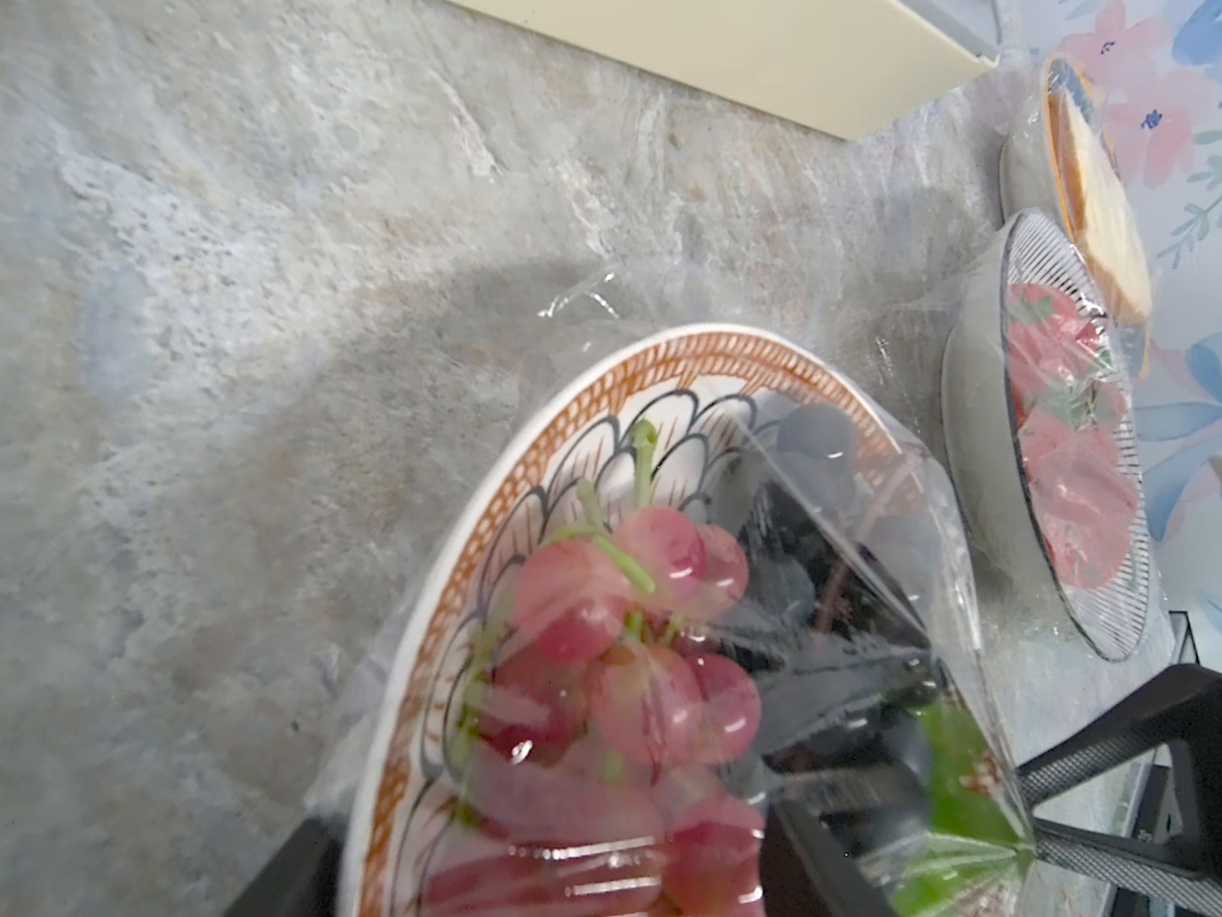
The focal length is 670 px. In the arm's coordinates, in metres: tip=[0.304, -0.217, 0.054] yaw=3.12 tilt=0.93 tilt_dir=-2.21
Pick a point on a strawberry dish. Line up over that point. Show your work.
Strawberry dish: pixel (971, 440)
Going straight down, the gripper lands at: (542, 817)
Offset right in the picture ≈ 0.235 m
Offset up in the picture ≈ 0.094 m
Picture right, in the arm's axes = (cos(yaw), sin(yaw)) = (cos(3.12), sin(3.12)) = (-1.000, 0.022)
Picture up, in the arm's axes = (-sin(yaw), cos(yaw)) = (-0.022, -1.000)
Move = offset right × picture right + offset up × picture up = 0.235 × (-1.000, 0.022) + 0.094 × (-0.022, -1.000) = (-0.237, -0.089) m
New position = tip + move = (0.304, -0.217) + (-0.237, -0.089) = (0.067, -0.306) m
Distance to move = √((-0.237)² + (-0.089)²) = 0.253 m
Lined up before the move (within 0.02 m)? 0.253 ≥ 0.02, so no
